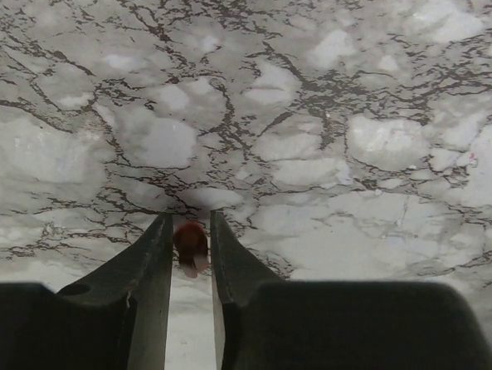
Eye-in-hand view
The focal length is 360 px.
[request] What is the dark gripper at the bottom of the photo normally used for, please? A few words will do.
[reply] Grasping and holding objects
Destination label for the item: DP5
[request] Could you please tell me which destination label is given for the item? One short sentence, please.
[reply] The destination label given for the item is DP5.
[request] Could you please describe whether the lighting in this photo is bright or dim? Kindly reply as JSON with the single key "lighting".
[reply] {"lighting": "dim"}
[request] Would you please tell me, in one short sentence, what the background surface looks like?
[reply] It is a pale grey and white surface with dark, marble-like veins.
[request] Please tell me the depth of the spot at pixel (191, 245) as seen from the camera.
[reply] 14.7 centimeters
